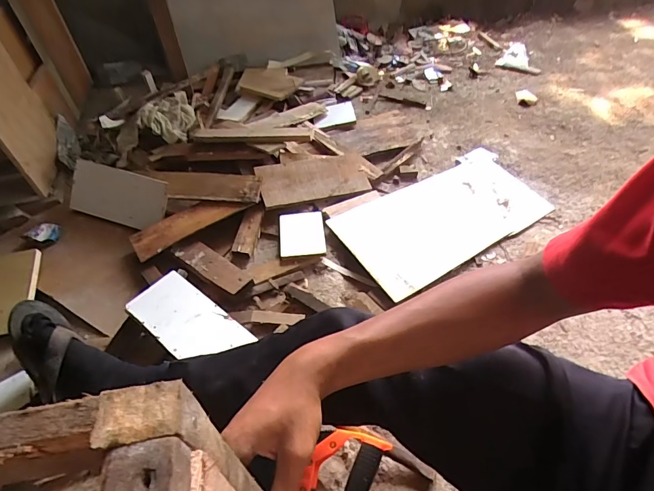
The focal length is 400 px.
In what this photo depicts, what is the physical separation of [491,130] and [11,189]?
1411 mm

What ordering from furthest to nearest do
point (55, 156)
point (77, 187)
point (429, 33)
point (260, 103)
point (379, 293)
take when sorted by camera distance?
1. point (429, 33)
2. point (260, 103)
3. point (55, 156)
4. point (77, 187)
5. point (379, 293)

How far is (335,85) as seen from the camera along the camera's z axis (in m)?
1.490

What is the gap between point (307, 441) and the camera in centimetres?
31.5

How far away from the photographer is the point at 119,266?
2.996 feet

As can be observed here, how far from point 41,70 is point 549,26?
1.995 meters

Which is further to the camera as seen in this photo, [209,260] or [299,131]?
[299,131]

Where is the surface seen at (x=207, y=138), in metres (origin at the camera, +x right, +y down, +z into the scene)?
(-0.338, -0.302, 1.128)

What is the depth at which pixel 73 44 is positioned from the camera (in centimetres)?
142.9

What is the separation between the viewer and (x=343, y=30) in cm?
164.3

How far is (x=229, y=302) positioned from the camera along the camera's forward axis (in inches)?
32.52

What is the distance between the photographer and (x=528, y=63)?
1.589 m

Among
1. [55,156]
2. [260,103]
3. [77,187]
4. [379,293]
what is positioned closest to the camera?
[379,293]

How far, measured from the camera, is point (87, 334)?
0.817 meters

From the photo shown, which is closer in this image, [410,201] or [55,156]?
[410,201]

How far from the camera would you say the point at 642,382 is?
0.408 metres

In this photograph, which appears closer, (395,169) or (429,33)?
(395,169)

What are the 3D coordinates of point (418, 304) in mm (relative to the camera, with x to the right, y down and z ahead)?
(90, 58, 392)

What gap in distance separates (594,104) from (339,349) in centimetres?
148.1

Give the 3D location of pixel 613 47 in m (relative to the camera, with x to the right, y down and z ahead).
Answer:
(1.164, -0.803, 1.623)

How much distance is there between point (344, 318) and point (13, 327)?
572 mm

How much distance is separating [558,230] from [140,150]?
1.192 m

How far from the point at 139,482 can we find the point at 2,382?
82.7cm
